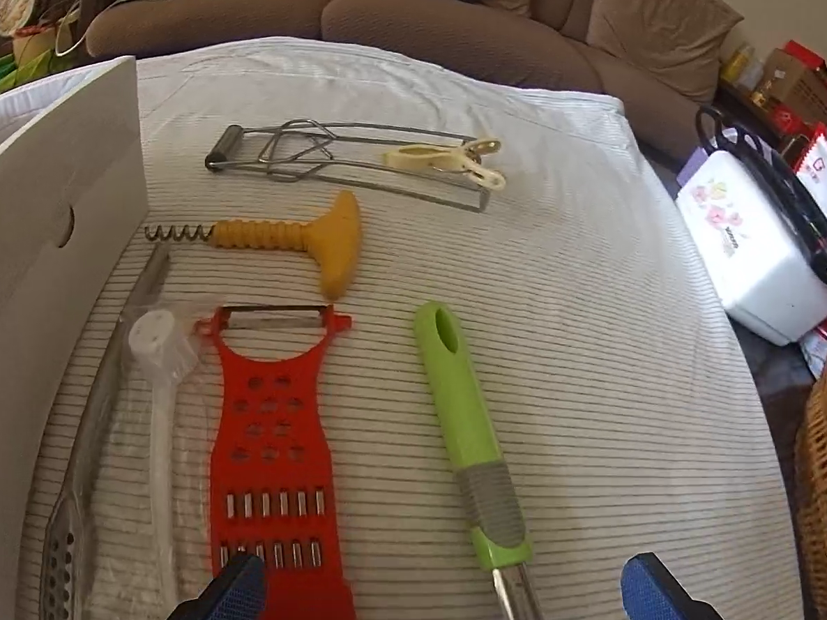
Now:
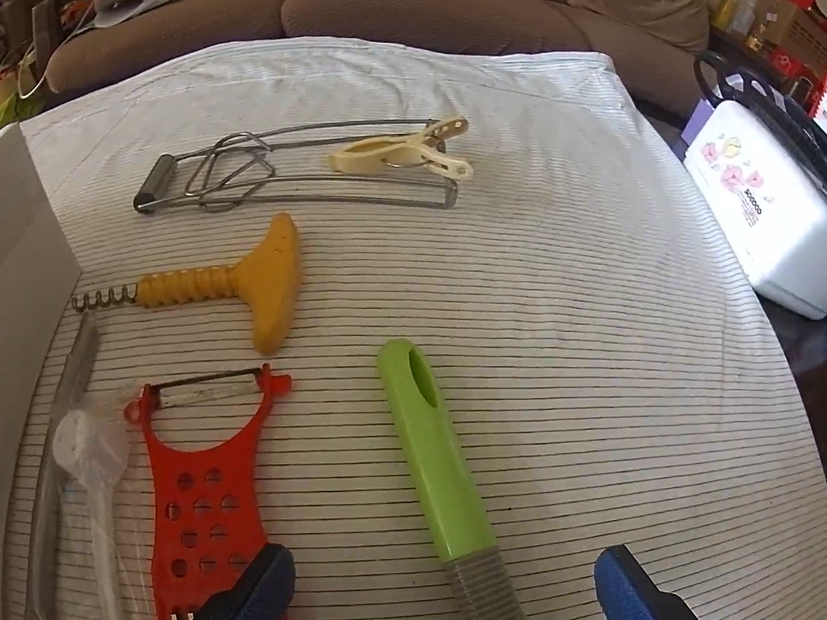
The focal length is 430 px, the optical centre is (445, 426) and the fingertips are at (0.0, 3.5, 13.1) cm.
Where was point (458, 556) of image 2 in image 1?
[470, 467]
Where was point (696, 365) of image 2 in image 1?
[672, 362]
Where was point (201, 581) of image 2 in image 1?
[261, 466]
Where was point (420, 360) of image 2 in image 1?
[448, 318]
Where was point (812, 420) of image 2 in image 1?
[772, 426]
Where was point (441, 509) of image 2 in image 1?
[457, 432]
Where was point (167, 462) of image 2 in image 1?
[237, 366]
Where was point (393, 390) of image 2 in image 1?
[424, 338]
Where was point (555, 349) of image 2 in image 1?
[559, 330]
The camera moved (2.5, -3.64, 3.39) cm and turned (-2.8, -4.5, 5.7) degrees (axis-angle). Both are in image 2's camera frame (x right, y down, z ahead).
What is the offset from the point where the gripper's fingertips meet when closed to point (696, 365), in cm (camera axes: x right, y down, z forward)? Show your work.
Same point in image 1: (672, 362)
Lens distortion: too large to triangulate
Depth ~ 20.4 cm
Right of the camera ~ 13.7 cm
Down from the camera ~ -3.4 cm
Offset = (right, down, depth) - fingertips = (13.7, -3.4, 20.4) - (0.0, 3.5, 13.1) = (13.7, -6.9, 7.3) cm
If I closed now, would that point be between the fingertips? no
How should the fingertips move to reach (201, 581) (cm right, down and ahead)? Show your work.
Same point in image 1: (261, 466)
Lens distortion: too large to triangulate
Depth ~ 11.7 cm
Right of the camera ~ -7.9 cm
Down from the camera ~ 5.1 cm
Offset = (right, down, depth) - fingertips = (-7.9, 5.1, 11.7) - (0.0, 3.5, 13.1) = (-7.9, 1.6, -1.4) cm
If I closed now, would that point be between the fingertips? no
